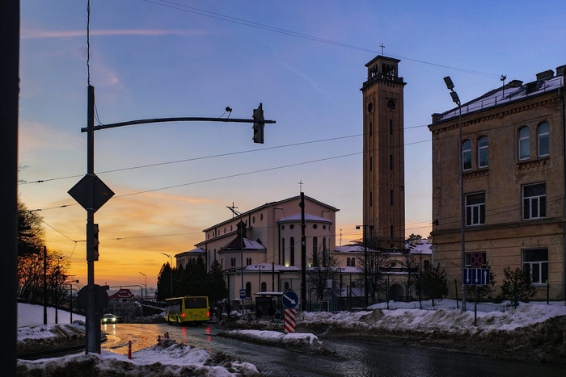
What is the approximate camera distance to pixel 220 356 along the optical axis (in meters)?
15.8

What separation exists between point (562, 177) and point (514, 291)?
25.8 ft

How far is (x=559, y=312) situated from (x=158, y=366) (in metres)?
16.0

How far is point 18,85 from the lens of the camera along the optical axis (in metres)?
2.88

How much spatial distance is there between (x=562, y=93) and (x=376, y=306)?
1776 cm

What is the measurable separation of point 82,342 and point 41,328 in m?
2.28

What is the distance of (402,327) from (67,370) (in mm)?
18706

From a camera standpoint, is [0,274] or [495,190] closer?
[0,274]

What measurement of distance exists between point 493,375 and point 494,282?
1976 centimetres

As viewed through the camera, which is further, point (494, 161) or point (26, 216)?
point (26, 216)

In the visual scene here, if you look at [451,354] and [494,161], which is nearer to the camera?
[451,354]

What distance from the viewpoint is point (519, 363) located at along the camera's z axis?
16719 millimetres

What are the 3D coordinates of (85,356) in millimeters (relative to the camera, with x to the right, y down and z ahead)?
(-4373, 3720, 12766)

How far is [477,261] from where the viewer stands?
22.6 meters

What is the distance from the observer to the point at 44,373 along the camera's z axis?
40.3 feet

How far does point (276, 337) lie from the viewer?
24.8 m

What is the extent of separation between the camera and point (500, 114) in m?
34.2

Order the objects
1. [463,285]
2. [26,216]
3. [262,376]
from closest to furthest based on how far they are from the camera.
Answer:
1. [262,376]
2. [463,285]
3. [26,216]

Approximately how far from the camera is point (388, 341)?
84.4 ft

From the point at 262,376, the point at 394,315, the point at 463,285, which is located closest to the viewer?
the point at 262,376

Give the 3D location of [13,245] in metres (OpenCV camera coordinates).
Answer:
(-1.27, 0.27, 2.73)

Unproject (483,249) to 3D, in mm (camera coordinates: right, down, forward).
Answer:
(12143, 3665, 34875)

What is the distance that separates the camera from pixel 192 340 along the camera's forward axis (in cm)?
2948
